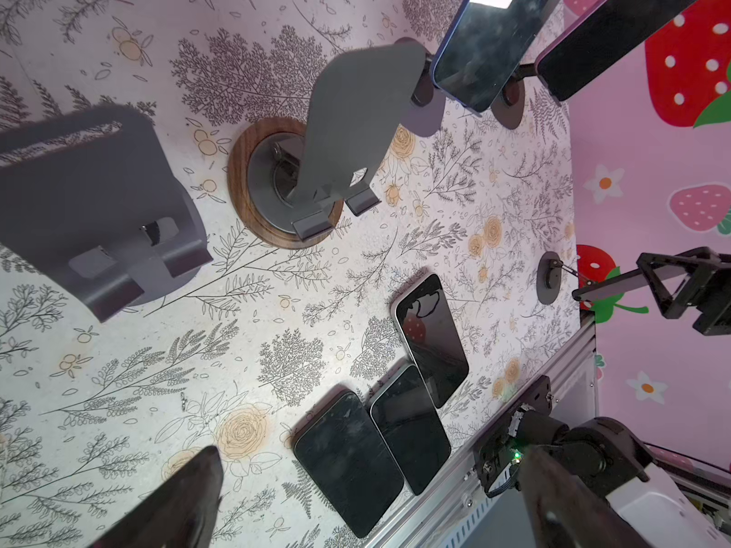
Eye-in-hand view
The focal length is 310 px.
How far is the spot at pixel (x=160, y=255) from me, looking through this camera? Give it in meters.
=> about 0.160 meters
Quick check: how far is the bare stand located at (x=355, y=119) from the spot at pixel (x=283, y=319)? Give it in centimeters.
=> about 16.1 centimeters
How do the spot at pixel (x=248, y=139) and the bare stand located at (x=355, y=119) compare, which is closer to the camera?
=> the bare stand located at (x=355, y=119)
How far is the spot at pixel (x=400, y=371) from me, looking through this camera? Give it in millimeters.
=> about 320 millimeters
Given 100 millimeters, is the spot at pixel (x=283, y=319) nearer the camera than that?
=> no
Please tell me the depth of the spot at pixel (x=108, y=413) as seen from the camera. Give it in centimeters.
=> about 19.6 centimeters
